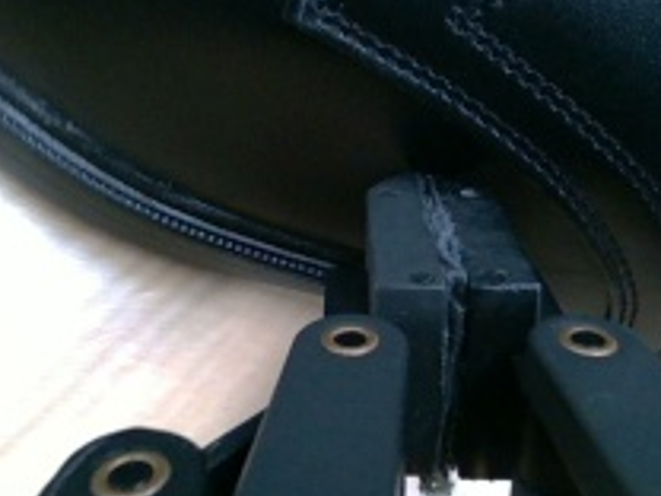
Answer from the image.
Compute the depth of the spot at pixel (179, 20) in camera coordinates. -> 9 cm.
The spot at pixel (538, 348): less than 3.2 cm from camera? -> No.
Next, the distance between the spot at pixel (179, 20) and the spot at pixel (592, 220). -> 7 cm.
